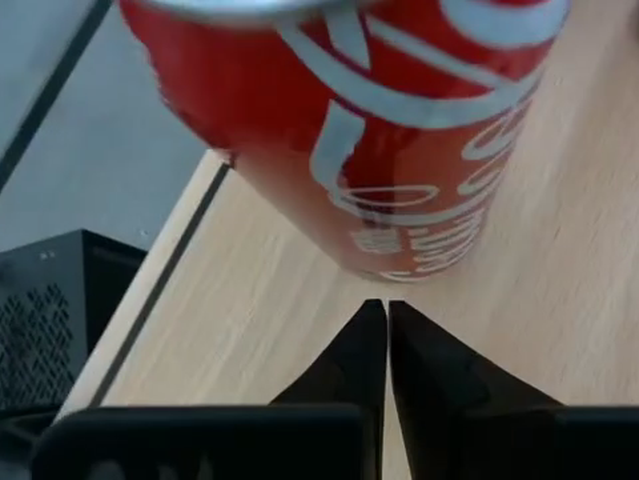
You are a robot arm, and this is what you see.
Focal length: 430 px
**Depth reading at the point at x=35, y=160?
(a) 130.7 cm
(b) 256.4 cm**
a

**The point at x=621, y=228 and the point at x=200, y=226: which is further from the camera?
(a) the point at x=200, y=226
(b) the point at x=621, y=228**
a

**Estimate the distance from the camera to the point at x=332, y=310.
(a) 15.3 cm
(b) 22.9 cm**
a

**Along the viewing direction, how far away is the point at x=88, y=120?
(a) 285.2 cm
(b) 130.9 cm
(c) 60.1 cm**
b

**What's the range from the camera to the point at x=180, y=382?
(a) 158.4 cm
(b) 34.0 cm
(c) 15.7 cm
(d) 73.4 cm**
c

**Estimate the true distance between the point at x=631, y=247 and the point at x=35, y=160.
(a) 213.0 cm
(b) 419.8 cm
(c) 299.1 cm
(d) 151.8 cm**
d

